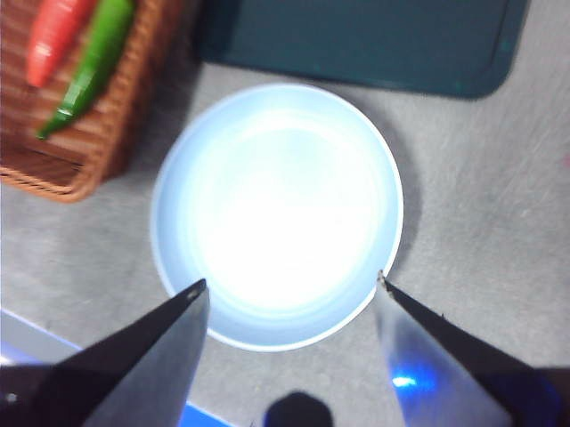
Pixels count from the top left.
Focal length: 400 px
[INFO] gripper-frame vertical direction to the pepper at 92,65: up
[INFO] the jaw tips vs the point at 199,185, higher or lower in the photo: lower
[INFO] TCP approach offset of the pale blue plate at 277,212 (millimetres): 185
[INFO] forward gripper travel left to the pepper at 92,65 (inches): 10.2
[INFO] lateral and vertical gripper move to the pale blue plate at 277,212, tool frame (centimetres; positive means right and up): -1.1, -4.4
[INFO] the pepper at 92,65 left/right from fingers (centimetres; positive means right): -17.3
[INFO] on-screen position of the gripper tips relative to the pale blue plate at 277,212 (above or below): below
